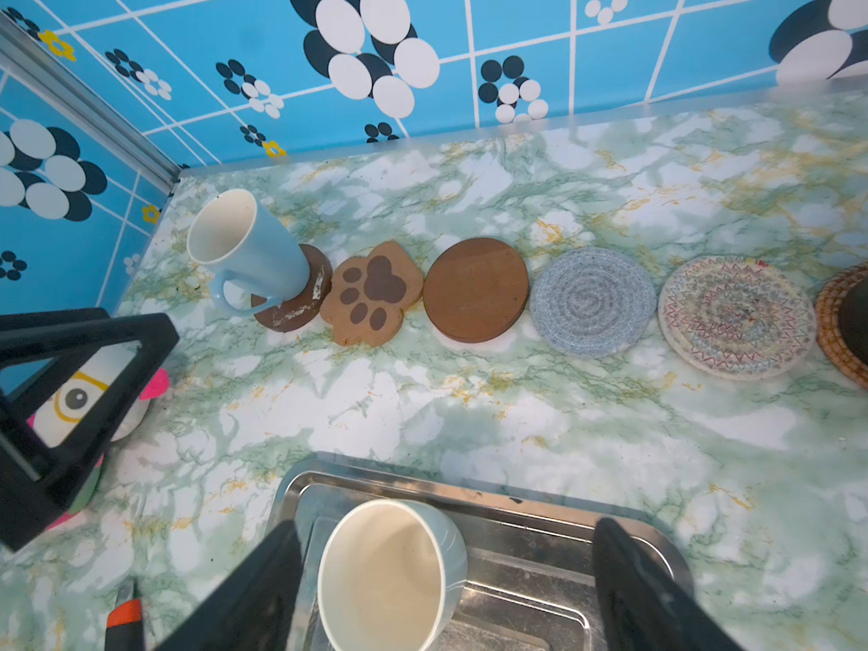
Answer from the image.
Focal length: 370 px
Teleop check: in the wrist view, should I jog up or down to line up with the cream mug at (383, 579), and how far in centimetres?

19.1 cm down.

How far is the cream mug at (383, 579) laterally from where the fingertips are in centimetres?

4.0 cm to the left.

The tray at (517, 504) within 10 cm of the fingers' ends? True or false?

False.

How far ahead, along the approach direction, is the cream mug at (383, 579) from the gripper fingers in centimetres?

10.7 cm.

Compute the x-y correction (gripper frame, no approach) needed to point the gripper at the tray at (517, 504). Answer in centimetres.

6.5 cm to the right, then 16.8 cm down.

